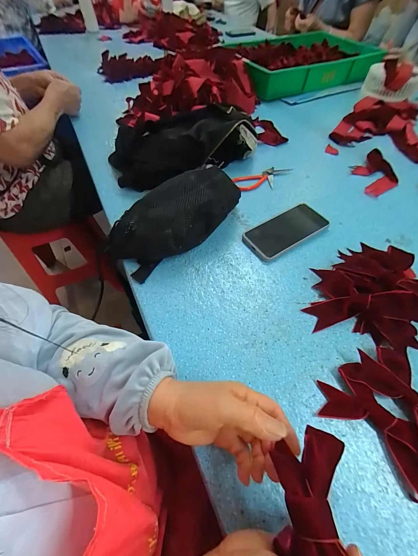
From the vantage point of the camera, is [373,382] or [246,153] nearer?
[373,382]

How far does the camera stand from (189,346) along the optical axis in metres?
0.335

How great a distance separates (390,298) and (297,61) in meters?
0.987

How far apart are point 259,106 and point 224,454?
3.022ft

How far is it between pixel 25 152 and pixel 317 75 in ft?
2.952

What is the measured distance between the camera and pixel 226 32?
127.8 cm

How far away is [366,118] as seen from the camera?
675mm

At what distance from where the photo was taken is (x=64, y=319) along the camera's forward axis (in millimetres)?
307

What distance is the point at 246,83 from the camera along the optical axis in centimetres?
75.0

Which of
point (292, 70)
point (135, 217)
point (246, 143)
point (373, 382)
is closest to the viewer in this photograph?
point (373, 382)

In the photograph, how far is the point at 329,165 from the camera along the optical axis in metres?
0.584

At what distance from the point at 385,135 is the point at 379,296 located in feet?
1.921

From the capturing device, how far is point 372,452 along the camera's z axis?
0.265 m

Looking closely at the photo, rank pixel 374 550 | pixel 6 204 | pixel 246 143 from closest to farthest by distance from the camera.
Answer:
pixel 374 550 < pixel 246 143 < pixel 6 204

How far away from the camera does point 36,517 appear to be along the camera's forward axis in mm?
156

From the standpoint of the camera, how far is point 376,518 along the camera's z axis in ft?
0.774

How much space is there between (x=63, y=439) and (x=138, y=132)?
57.0 centimetres

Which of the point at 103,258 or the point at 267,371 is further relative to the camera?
the point at 103,258

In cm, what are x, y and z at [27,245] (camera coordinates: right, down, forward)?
(-64.8, -11.6, 83.7)

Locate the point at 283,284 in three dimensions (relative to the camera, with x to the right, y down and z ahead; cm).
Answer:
(12.4, 1.1, 39.2)

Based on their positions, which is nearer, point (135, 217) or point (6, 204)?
point (135, 217)

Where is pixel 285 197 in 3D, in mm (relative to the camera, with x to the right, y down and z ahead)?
(169, -178, 516)

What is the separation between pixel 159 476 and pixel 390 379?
0.358m
